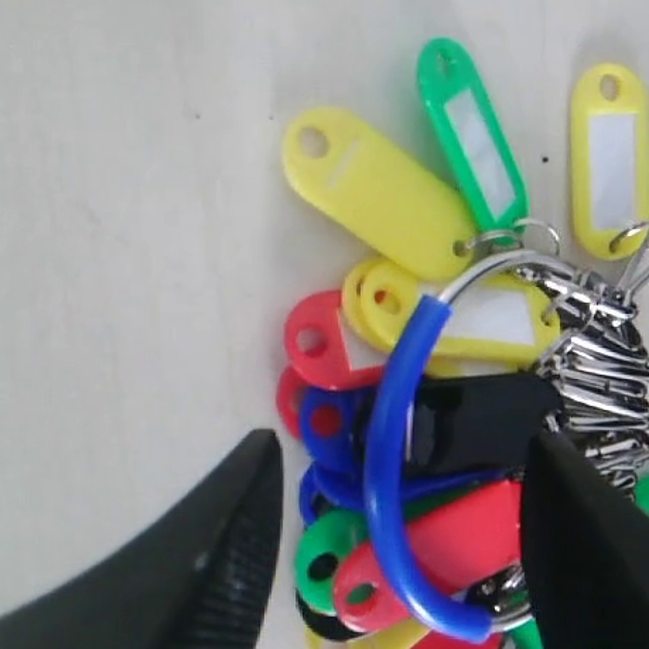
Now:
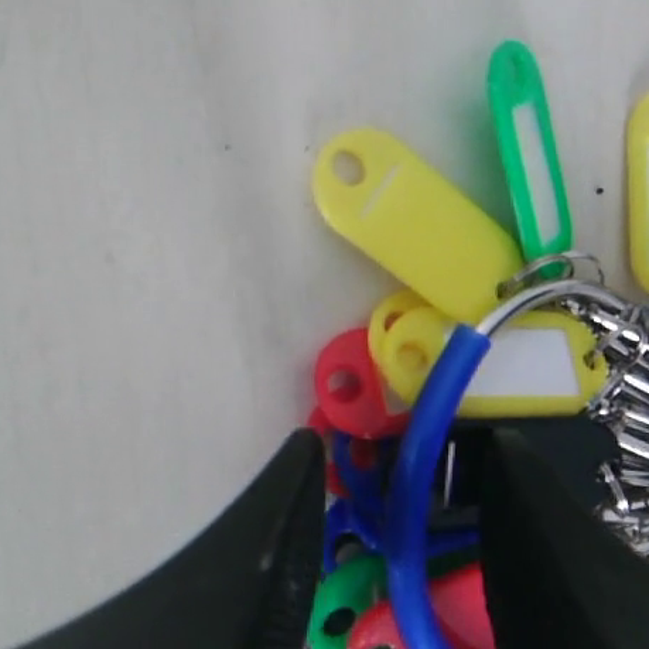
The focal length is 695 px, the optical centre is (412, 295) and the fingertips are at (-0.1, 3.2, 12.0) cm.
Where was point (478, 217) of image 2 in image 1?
[435, 186]
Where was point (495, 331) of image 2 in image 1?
[456, 298]
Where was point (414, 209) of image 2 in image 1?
[375, 179]
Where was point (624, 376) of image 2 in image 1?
[572, 337]
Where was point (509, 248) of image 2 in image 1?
[464, 214]
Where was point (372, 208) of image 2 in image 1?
[338, 178]
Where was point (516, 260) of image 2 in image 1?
[471, 225]
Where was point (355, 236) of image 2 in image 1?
[324, 204]
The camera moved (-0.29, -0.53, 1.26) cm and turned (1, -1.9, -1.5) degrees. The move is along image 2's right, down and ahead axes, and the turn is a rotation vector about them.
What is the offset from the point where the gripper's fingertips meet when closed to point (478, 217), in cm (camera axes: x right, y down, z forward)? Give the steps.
In image 1: (435, 186)
Lens distortion: small
Corrected for the turn = (435, 186) rotated by (-1, 1.9, 1.5) degrees = (461, 199)
Shift in y = 199 - 217 = -18 px
Pixels from centre = 199 - 295 = -96 px
Depth = (focal length * move down - pixels from centre * move ahead) / shift = (695 * (-0.53) - (-96) * 1.26) / (-18) = (-368.35 - (-120.96)) / (-18) = -247.39 / (-18) = 13.7 cm
Right of the camera = (x - centre x) * depth / focal length = (478 - 412) * 13.7 / 695 = 1.3 cm
Down from the camera = (y - centre y) * depth / focal length = (217 - 295) * 13.7 / 695 = -1.5 cm
From the fingertips = (right, down, depth) - fingertips = (1.3, -1.5, 13.7) - (-0.1, 3.2, 12.0) = (1.4, -4.7, 1.7) cm
Would closing now pinch that exact spot? no
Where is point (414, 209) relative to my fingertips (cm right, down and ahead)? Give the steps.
In image 1: (375, 179)
Lens distortion: small
Corrected for the turn = (375, 179) rotated by (-1, 1.9, 1.5) degrees = (401, 191)
Shift in y = 191 - 209 = -18 px
Pixels from centre = 191 - 295 = -104 px
Depth = (focal length * move down - pixels from centre * move ahead) / shift = (695 * (-0.53) - (-104) * 1.26) / (-18) = (-368.35 - (-131.04)) / (-18) = -237.31 / (-18) = 13.2 cm
Right of the camera = (x - centre x) * depth / focal length = (414 - 412) * 13.2 / 695 = 0.0 cm
Down from the camera = (y - centre y) * depth / focal length = (209 - 295) * 13.2 / 695 = -1.6 cm
From the fingertips = (right, down, depth) - fingertips = (0.0, -1.6, 13.2) - (-0.1, 3.2, 12.0) = (0.1, -4.8, 1.2) cm
Would closing now pinch that exact spot? no
